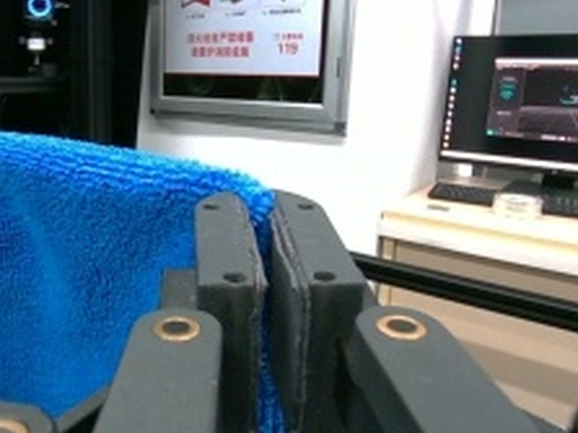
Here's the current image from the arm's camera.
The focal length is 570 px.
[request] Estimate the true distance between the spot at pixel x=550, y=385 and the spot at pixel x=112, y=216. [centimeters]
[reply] 138 centimeters
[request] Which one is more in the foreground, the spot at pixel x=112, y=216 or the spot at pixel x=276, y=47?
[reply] The spot at pixel x=112, y=216
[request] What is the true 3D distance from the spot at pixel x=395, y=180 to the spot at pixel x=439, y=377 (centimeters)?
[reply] 143 centimeters
